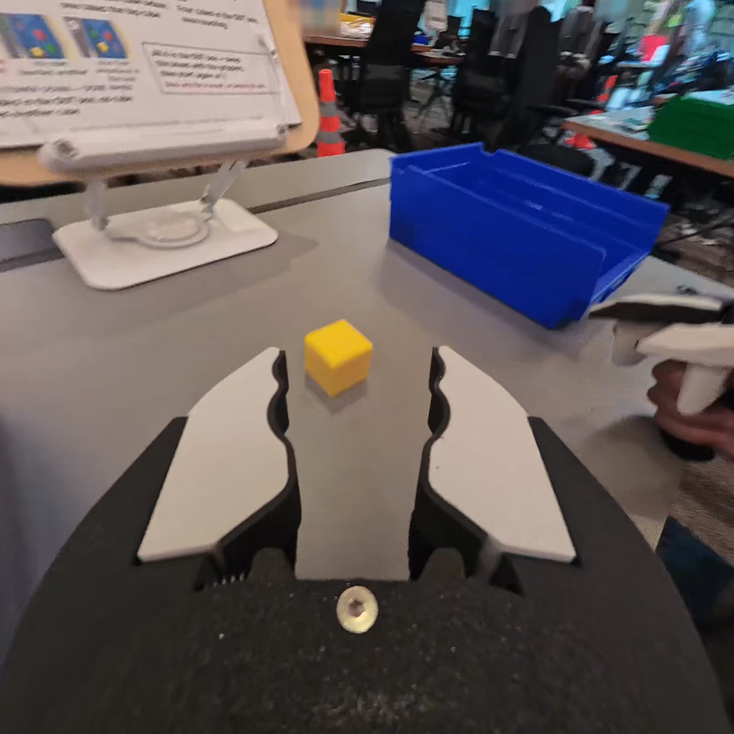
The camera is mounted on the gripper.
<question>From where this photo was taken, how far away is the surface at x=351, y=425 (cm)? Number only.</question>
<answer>26.8</answer>
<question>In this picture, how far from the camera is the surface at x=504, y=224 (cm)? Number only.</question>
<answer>36.3</answer>
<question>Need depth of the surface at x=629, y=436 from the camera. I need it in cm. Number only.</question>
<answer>29.3</answer>
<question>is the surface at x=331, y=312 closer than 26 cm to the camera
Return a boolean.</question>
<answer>False</answer>
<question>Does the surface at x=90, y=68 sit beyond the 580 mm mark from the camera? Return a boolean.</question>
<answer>False</answer>
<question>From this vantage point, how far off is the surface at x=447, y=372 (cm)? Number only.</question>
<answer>10.8</answer>
